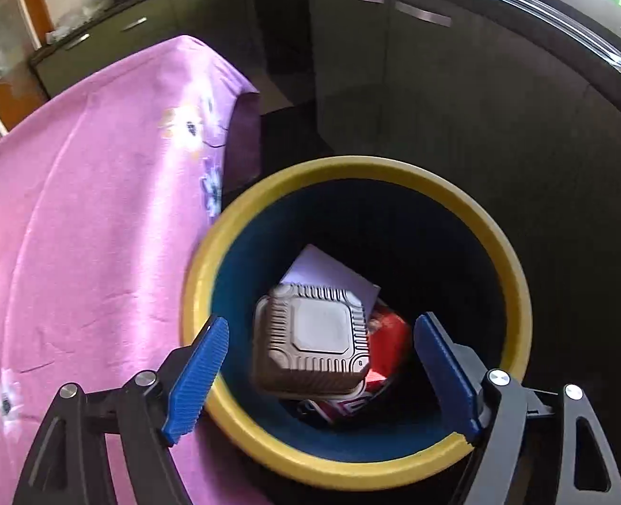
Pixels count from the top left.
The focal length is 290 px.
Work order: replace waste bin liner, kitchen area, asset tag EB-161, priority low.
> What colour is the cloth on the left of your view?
The cloth is pink.
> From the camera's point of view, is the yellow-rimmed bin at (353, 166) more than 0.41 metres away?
No
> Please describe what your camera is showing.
My gripper is open above a round bin holding a ribbed plastic tray and some other discarded items, with a flowery cloth to the left and cabinets behind.
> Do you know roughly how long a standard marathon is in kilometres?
About 42 kilometres.
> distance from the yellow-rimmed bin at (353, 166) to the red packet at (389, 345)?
My estimate is 0.154 metres.
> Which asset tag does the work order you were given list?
The asset tag is EB-161.
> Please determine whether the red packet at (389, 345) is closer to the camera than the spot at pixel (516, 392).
No
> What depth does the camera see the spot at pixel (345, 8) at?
Maybe 0.528 metres.
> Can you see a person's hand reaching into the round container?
No, there is no hand reaching into it.
